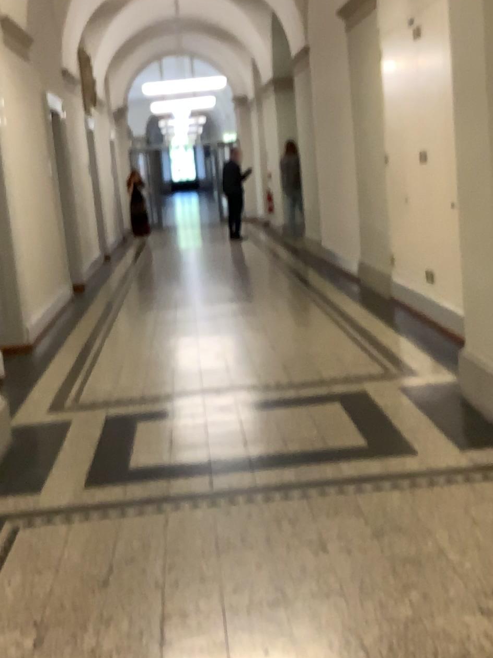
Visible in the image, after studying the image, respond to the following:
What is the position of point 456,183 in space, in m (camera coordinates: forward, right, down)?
(4.64, 1.15, -0.79)

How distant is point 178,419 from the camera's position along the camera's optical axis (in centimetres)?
481

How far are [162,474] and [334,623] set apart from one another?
1.55 metres

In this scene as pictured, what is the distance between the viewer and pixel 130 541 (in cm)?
341

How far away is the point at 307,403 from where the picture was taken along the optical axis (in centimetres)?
496

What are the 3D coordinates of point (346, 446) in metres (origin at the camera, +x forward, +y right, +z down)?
(4.30, 0.50, 0.59)

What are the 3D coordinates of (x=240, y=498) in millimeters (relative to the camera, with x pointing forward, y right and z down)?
(3753, -26, 736)

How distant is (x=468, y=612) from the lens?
8.93 ft

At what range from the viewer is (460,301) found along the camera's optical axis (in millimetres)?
4978

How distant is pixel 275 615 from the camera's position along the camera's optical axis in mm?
2771

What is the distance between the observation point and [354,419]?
470 centimetres

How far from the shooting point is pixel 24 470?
4.31 metres

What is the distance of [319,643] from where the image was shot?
8.54ft
